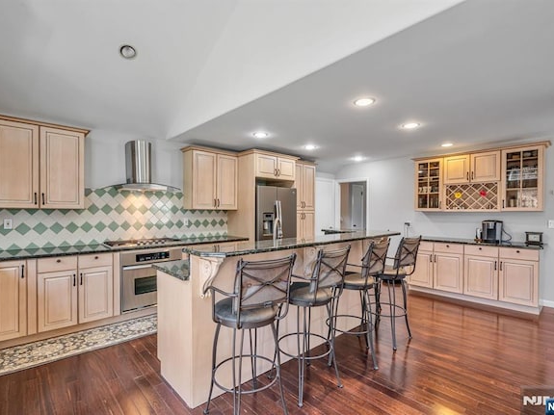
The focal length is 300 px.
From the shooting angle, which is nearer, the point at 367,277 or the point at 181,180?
the point at 367,277

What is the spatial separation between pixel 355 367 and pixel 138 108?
3585 millimetres

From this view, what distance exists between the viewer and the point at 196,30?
273 cm

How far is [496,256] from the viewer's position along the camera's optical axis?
13.6 ft

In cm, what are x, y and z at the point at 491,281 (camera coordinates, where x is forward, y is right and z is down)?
(418, 301, 104)

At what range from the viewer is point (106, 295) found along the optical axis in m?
3.30

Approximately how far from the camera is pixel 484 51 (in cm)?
187

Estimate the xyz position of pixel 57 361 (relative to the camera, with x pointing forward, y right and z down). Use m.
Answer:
(2.61, -1.96, 1.37)

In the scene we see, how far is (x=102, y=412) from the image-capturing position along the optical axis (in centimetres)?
197

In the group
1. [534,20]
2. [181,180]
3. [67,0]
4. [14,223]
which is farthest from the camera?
[181,180]

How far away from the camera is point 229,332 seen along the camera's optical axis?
88.3 inches

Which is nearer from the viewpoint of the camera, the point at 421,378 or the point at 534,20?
the point at 534,20

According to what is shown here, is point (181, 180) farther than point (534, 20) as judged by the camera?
Yes

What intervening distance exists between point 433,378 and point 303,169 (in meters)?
3.71

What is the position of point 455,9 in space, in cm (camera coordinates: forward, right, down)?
(146, 87, -97)

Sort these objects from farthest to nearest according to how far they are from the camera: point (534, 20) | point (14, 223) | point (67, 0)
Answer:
1. point (14, 223)
2. point (67, 0)
3. point (534, 20)

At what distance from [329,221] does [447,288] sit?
2.75 m

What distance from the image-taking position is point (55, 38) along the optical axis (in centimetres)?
252

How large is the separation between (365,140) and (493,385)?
301 centimetres

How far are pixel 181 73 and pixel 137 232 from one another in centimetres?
221

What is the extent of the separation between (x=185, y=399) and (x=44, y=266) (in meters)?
2.03

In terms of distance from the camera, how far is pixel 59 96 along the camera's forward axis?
3062 mm

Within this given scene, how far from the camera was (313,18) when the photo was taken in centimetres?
202
